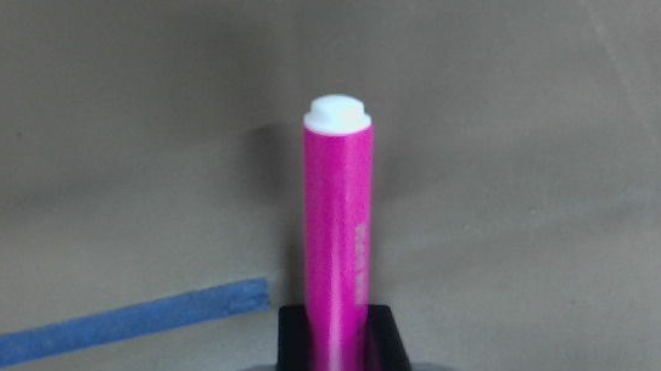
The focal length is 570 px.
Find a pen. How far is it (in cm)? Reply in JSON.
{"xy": [337, 123], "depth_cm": 12.8}
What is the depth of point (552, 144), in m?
0.151
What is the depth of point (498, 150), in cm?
15.1
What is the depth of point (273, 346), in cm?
16.8
